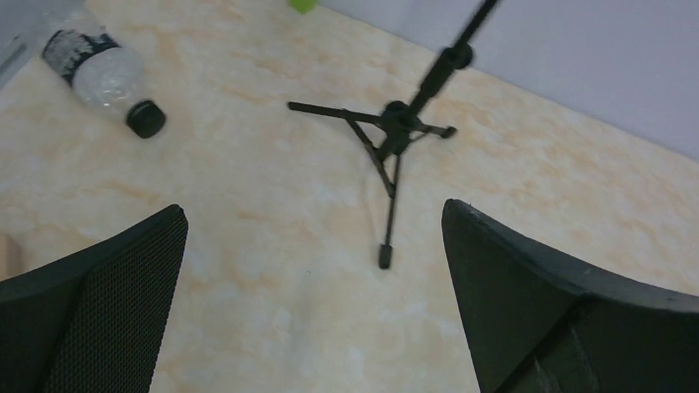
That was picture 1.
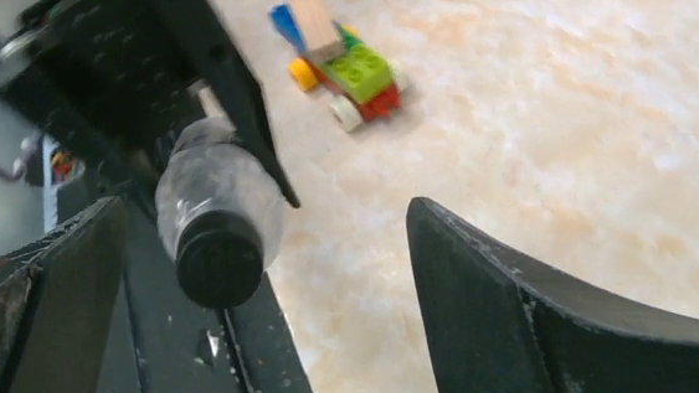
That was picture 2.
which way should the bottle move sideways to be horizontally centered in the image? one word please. Right
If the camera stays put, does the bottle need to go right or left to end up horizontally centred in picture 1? Right
